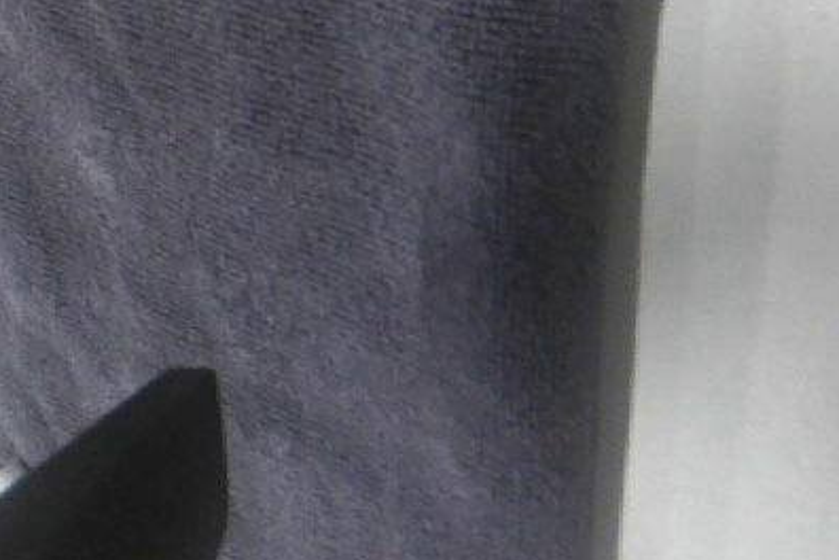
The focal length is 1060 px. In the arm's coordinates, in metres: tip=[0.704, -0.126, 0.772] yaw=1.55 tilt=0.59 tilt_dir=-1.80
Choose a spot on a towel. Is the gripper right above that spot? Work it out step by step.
Towel: pixel (265, 96)
Spot straight below the gripper: (608, 384)
Gap right in the picture: about -0.055 m
Gap up in the picture: about 0.031 m
Picture right, in the arm's axes = (cos(yaw), sin(yaw)) = (cos(1.55), sin(1.55)) = (0.021, 1.000)
Picture up, in the arm's axes = (-sin(yaw), cos(yaw)) = (-1.000, 0.021)
Move = gap right * picture right + gap up * picture up = -0.055 * (0.021, 1.000) + 0.031 * (-1.000, 0.021) = (-0.032, -0.054) m
Goal = tip + move = (0.704, -0.126) + (-0.032, -0.054) = (0.672, -0.180) m
Length of the move = sqrt((-0.032)^2 + (-0.054)^2) = 0.063 m
Lined up (within 0.02 m)? 0.063 >= 0.02, so no
